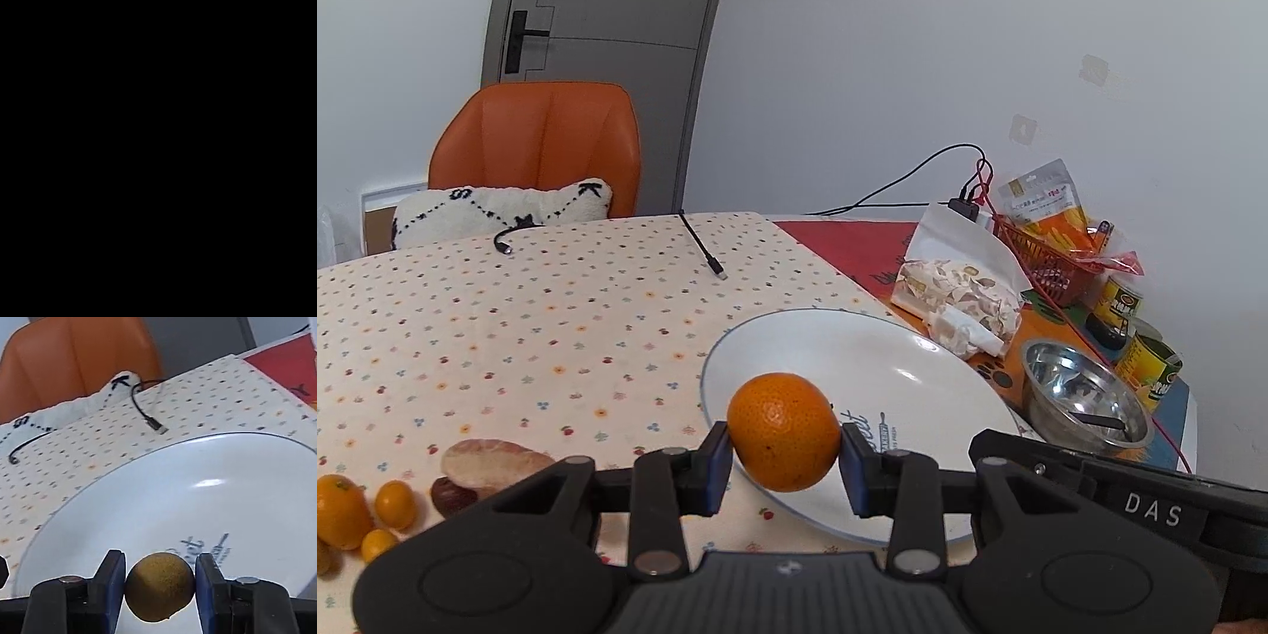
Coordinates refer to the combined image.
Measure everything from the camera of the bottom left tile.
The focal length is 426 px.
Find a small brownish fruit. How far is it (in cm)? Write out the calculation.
Location: (160, 586)
Edges: (129, 607), (188, 564)
Size in pixels = √((188 − 129)² + (607 − 564)²) = 73 px
True size ≈ 2.2 cm
Distance = focal length × true size / size in pixels = 426 × 2.2 / 73 = 12.8 cm
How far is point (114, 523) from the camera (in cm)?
31.3
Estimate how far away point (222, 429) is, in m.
0.42
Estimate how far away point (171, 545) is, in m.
0.28
